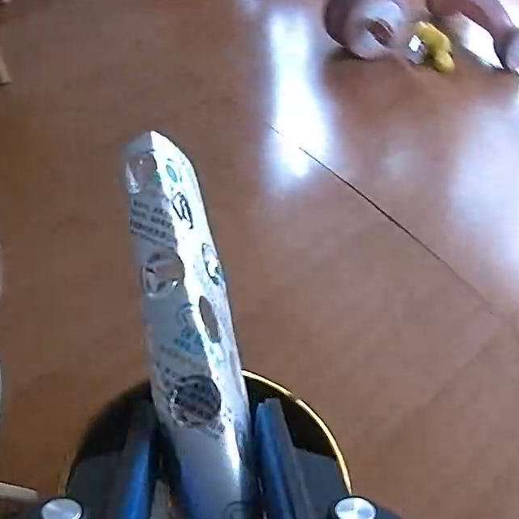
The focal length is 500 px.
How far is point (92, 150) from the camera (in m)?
1.01
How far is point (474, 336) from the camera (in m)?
0.75
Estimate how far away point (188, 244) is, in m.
0.13
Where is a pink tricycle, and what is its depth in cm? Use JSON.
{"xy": [366, 13], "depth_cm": 105.6}
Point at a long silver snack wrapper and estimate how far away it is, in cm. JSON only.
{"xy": [195, 369], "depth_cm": 11.4}
